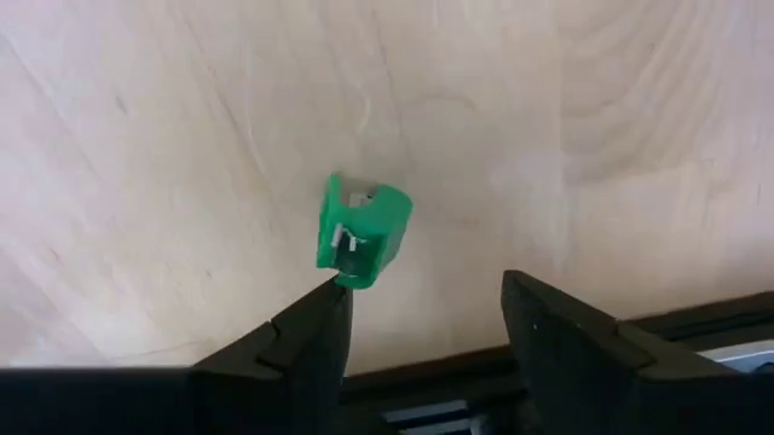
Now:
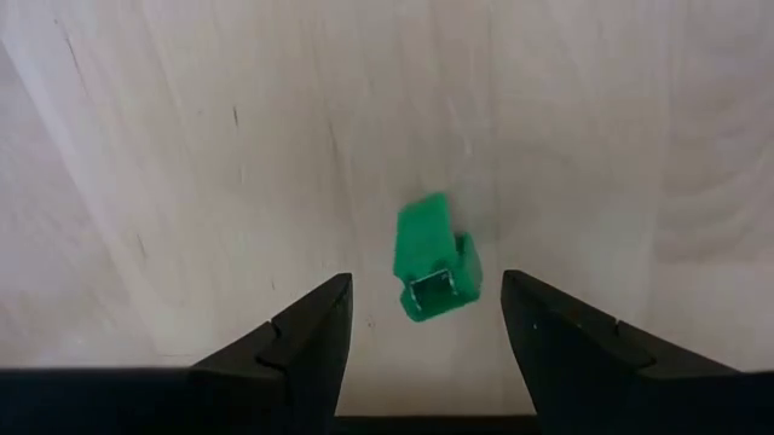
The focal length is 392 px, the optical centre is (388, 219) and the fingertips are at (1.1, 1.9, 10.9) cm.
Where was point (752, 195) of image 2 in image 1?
[642, 110]
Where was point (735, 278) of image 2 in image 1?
[640, 190]
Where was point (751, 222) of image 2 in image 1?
[645, 136]
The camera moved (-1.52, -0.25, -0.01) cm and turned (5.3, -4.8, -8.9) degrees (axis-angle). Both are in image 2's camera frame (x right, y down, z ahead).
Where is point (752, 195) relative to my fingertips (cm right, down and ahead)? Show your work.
In image 1: (642, 110)
Lens distortion: small
With the camera's turn undone = (642, 110) rotated by (-5.3, 4.8, 8.9) degrees = (698, 187)
Disparity in x = 698 - 752 = -54 px
Pixels from centre = 698 - 388 = 310 px
Depth = (focal length * move right - pixels from centre * move ahead) / disparity = (392 * (-1.52) - 310 * (-0.01)) / (-54) = (-595.84 - (-3.1)) / (-54) = -592.74 / (-54) = 11.0 cm
Right of the camera = (x - centre x) * depth / focal length = (752 - 388) * 11.0 / 392 = 10.2 cm
Down from the camera = (y - centre y) * depth / focal length = (195 - 219) * 11.0 / 392 = -0.7 cm
From the fingertips = (right, down, depth) - fingertips = (10.2, -0.7, 11.0) - (1.1, 1.9, 10.9) = (9.1, -2.6, 0.1) cm
Would the fingertips close on that exact spot? no
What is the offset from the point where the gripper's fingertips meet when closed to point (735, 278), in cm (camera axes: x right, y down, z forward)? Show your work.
In image 1: (640, 190)
Lens distortion: small
With the camera's turn undone = (640, 190) rotated by (-5.3, 4.8, 8.9) degrees = (688, 270)
Disparity in x = 688 - 735 = -47 px
Pixels from centre = 688 - 388 = 300 px
Depth = (focal length * move right - pixels from centre * move ahead) / disparity = (392 * (-1.52) - 300 * (-0.01)) / (-47) = (-595.84 - (-3)) / (-47) = -592.84 / (-47) = 12.6 cm
Right of the camera = (x - centre x) * depth / focal length = (735 - 388) * 12.6 / 392 = 11.2 cm
Down from the camera = (y - centre y) * depth / focal length = (278 - 219) * 12.6 / 392 = 1.9 cm
From the fingertips = (right, down, depth) - fingertips = (11.2, 1.9, 12.6) - (1.1, 1.9, 10.9) = (10.1, 0.0, 1.7) cm
Would the fingertips close on that exact spot? no
